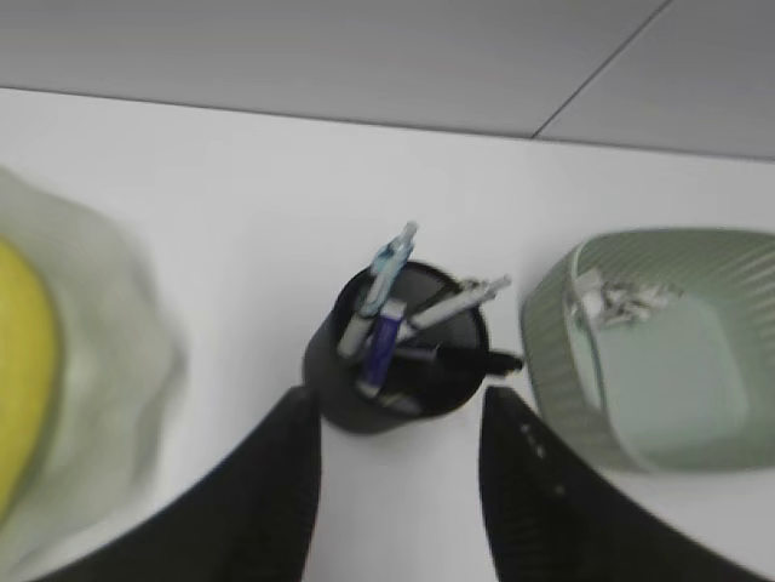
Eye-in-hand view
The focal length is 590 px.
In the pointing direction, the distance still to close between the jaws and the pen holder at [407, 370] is 7.0 inches.
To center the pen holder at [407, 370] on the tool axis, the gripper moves 0.3 inches to the right and 3.5 inches down.
